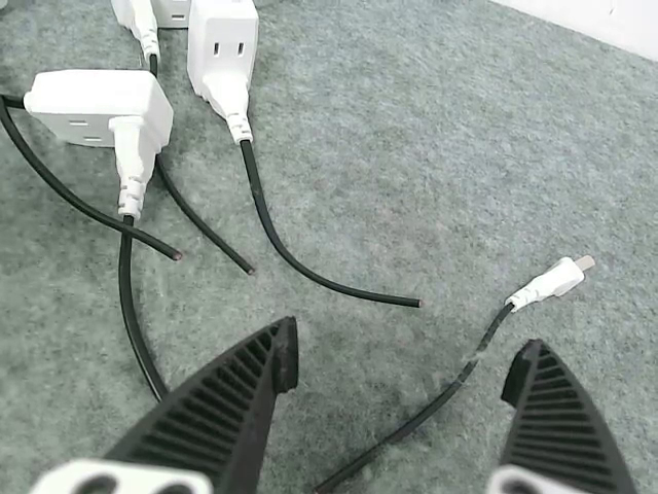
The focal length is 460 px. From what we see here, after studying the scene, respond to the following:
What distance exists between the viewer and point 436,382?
0.193 m

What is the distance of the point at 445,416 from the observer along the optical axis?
0.615 feet

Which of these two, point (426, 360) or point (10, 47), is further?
point (10, 47)

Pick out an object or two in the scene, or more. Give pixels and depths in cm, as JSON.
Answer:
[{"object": "loose plug", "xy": [560, 276], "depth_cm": 22.9}]

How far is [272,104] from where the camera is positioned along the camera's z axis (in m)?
0.248

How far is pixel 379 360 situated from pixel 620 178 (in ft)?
0.688

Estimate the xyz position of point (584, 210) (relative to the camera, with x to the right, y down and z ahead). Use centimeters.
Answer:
(14.3, -2.1, 27.0)

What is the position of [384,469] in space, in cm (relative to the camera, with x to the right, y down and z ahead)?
(1.7, 8.2, 17.1)

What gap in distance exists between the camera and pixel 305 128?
0.805 ft

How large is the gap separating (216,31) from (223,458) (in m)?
0.191

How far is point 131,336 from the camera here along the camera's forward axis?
0.547ft

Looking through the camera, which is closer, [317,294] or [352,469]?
[352,469]

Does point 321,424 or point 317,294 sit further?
point 317,294

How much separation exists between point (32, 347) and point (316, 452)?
0.347ft

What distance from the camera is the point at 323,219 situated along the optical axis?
0.718 ft

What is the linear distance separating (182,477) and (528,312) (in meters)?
0.191

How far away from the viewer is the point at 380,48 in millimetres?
296

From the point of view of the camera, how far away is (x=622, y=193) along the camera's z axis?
286mm
